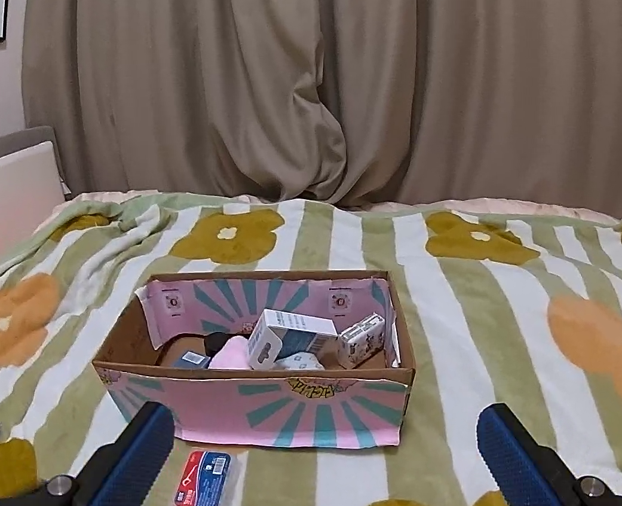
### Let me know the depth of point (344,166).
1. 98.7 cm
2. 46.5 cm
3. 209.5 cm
1.

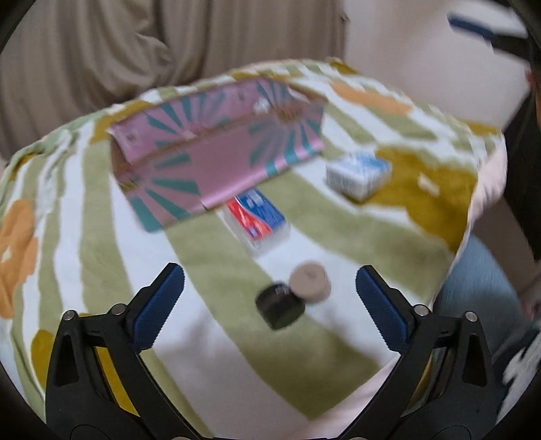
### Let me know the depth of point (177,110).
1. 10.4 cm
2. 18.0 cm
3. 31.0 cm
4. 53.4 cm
3.

